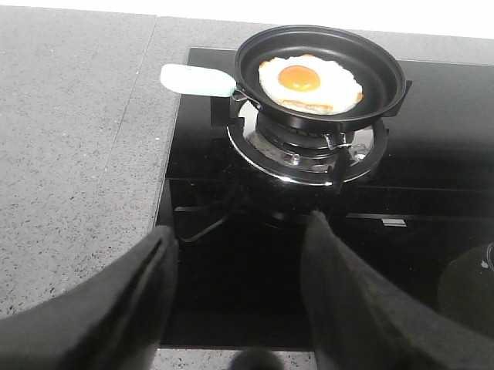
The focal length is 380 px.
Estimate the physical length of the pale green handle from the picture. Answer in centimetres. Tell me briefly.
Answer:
I make the pale green handle about 6.3 cm.
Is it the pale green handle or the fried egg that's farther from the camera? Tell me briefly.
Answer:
Looks like the fried egg.
